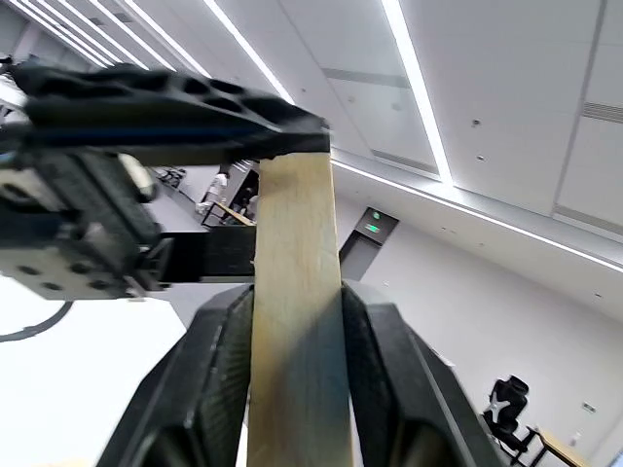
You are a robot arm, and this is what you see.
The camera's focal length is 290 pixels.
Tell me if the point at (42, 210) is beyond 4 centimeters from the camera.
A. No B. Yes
B
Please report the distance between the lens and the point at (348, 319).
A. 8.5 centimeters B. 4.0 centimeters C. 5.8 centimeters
A
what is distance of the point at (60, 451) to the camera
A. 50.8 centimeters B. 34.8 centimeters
B
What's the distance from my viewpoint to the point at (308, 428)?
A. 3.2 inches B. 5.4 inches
A
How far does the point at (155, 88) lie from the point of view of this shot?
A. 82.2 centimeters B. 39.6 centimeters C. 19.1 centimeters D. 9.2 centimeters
D
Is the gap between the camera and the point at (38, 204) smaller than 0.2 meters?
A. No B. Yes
B
